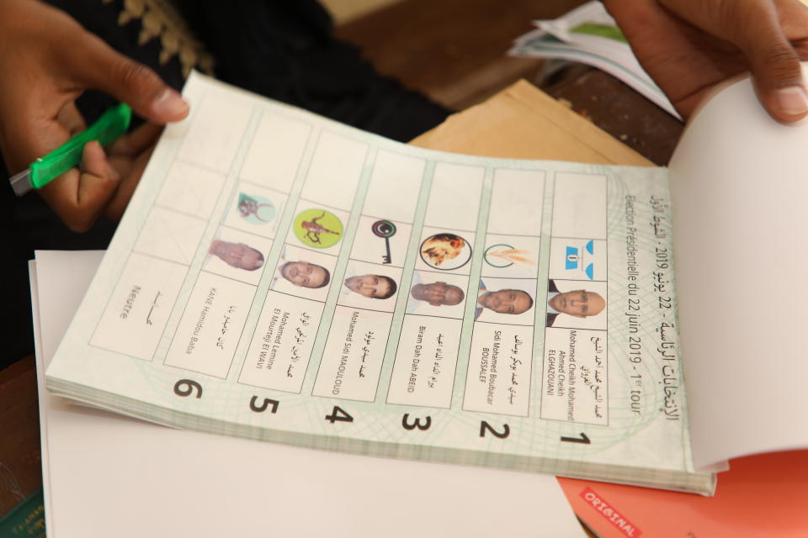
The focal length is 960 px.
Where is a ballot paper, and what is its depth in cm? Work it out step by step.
Position in the image: (390, 301)
Opposite edges: (103, 261), (673, 341)
Size in the image = √((673 − 103)² + (341 − 261)²) = 576 px
Real size ≈ 26.0 cm
Distance = focal length × real size ÷ size in the image = 960 × 26.0 ÷ 576 = 43.3 cm
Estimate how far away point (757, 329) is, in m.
0.388
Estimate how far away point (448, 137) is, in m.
0.507
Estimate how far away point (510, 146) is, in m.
0.505
